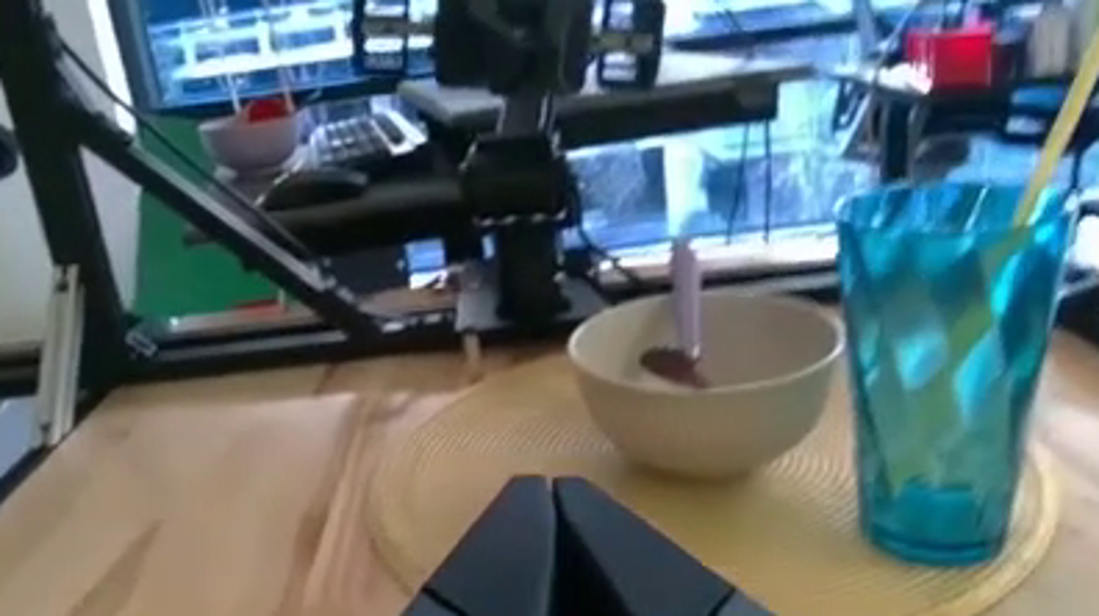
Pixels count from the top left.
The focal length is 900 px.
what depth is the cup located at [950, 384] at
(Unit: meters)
0.363m

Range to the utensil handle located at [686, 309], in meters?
0.541m

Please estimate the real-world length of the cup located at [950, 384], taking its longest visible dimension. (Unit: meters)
0.171m

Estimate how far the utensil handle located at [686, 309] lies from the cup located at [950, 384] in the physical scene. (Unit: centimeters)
19.4cm

